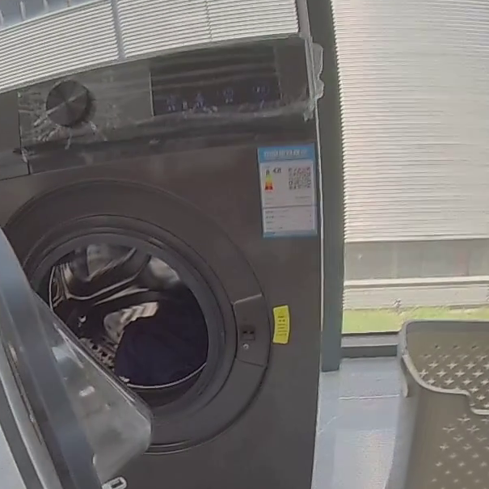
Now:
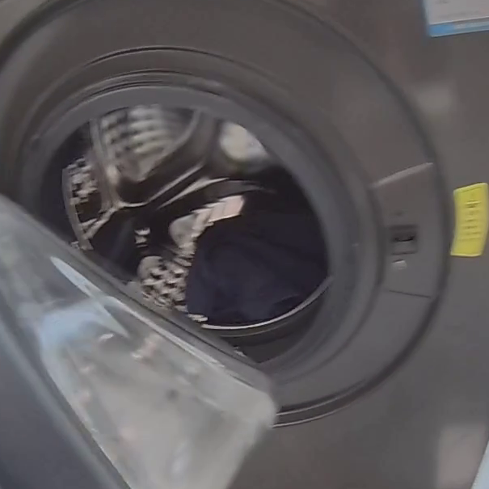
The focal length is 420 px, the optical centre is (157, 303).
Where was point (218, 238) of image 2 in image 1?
[140, 329]
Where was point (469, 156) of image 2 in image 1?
[281, 292]
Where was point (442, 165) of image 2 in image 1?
[267, 296]
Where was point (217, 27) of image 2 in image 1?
[165, 216]
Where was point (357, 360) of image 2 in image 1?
[222, 404]
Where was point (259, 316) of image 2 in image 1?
[163, 380]
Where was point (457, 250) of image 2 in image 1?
[275, 339]
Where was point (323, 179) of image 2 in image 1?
[207, 298]
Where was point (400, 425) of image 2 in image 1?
[250, 452]
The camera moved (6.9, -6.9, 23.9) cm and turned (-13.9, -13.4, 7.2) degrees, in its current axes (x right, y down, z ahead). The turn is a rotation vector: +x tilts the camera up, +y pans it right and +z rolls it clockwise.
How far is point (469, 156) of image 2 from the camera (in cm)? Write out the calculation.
Same point in image 1: (281, 292)
Lens distortion: too large to triangulate
Depth by eye: about 21.4 cm
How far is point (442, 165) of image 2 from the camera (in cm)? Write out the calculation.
Same point in image 1: (267, 296)
Lens distortion: too large to triangulate
Depth by eye: about 22.5 cm
